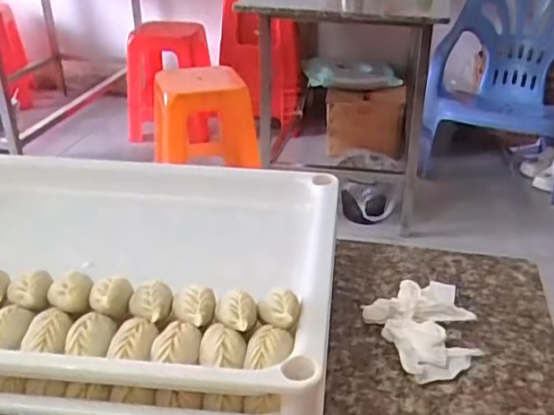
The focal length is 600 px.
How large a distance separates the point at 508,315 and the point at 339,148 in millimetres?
2179

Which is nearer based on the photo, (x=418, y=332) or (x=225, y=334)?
(x=225, y=334)

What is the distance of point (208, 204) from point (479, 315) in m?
0.259

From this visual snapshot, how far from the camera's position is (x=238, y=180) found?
1.838ft

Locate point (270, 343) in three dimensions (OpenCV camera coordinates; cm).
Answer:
(-0.4, 8.3, 36.7)

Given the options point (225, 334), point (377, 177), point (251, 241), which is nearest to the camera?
point (225, 334)

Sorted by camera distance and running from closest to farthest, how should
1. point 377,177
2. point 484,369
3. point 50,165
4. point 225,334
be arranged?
point 225,334
point 484,369
point 50,165
point 377,177

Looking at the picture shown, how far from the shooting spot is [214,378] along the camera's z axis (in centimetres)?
34.4

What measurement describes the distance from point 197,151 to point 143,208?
5.652 ft

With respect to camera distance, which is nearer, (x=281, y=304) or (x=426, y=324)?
(x=281, y=304)

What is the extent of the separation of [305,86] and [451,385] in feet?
6.927

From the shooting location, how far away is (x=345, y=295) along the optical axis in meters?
0.529

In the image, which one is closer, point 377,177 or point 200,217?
point 200,217

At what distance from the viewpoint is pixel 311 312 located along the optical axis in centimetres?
39.5

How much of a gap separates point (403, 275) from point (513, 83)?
2084 millimetres

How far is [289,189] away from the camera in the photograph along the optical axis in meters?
0.556

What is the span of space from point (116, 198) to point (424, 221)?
1.590 metres

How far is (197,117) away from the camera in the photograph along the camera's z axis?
244.6 cm

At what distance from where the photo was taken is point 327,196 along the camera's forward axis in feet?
1.749

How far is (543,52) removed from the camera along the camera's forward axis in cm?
237.1

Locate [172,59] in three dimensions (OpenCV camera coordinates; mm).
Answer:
(-432, -613, 2512)

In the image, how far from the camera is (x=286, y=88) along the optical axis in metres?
2.430

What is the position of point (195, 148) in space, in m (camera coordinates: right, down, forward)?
(-0.300, -0.216, 2.237)
